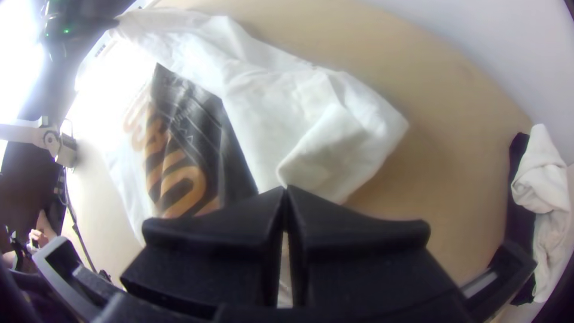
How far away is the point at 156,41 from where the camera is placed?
0.904ft

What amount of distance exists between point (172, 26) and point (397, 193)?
16.94 inches

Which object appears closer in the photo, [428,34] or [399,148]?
[399,148]

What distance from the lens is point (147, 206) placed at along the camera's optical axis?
9.11 inches

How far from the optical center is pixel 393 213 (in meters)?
0.19

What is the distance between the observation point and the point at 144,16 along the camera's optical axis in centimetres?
28.7

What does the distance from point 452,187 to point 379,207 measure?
0.344 ft

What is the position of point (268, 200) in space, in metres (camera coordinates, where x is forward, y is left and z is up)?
(0.077, 0.008, -0.025)

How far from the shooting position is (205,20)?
0.29 m

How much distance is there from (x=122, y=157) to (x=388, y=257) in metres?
0.39

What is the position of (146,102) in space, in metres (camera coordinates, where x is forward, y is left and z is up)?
(0.306, 0.255, 0.063)

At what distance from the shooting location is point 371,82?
0.836ft

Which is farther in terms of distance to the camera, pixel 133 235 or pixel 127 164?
pixel 127 164

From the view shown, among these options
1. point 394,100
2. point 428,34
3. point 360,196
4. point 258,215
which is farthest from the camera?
point 428,34

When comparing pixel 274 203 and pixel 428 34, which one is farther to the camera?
pixel 428 34

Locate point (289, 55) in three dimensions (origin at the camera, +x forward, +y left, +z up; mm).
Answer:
(283, -3, 118)

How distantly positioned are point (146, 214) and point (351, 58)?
374mm

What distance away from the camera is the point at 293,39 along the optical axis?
0.30 metres

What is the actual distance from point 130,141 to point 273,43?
0.973 ft

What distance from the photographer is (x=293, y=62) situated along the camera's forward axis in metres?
0.27

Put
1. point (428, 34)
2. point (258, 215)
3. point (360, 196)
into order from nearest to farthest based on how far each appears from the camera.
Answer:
point (258, 215)
point (360, 196)
point (428, 34)

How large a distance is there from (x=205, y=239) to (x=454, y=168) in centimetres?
27.9

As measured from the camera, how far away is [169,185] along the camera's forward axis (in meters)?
0.21
